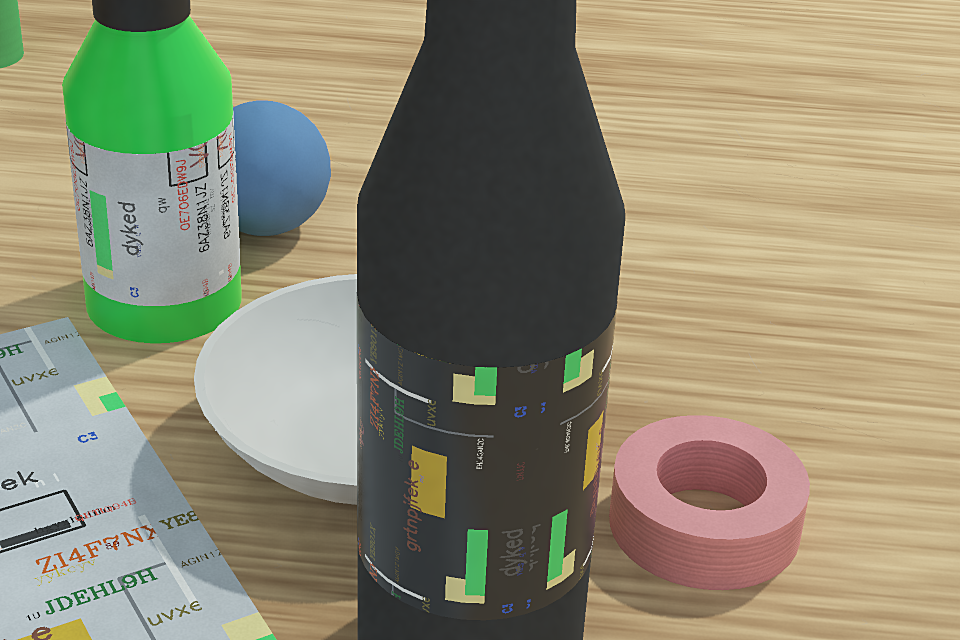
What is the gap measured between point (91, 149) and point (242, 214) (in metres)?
0.08

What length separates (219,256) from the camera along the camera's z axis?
56.6 centimetres

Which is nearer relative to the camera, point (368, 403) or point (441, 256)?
point (441, 256)

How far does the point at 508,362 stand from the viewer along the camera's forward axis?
0.37 metres

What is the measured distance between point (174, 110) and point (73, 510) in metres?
0.13

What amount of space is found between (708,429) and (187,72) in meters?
0.19

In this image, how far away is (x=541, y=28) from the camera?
0.34 metres

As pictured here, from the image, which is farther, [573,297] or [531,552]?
[531,552]

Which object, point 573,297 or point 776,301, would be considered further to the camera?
point 776,301

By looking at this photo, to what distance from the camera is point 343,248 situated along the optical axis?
626 mm

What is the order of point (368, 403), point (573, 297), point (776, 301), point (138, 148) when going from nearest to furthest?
point (573, 297) < point (368, 403) < point (138, 148) < point (776, 301)

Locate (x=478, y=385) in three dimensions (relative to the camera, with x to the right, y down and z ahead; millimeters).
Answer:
(0, 14, 373)

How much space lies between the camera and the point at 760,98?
0.74m

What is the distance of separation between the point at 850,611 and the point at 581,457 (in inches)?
4.84

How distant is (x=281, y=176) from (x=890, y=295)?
22.2 centimetres

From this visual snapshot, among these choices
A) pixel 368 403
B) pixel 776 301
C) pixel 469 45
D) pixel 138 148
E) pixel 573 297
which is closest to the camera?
pixel 469 45

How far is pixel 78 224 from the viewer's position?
0.56m

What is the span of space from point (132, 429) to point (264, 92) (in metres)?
0.23

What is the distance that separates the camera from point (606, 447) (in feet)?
1.75

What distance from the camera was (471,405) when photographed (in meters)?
0.38

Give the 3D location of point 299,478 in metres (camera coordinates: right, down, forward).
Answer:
(-0.050, 0.044, 0.474)

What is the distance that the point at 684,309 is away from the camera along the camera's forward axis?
60.1 centimetres

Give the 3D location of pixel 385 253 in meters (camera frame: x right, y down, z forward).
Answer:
(-0.020, -0.014, 0.366)
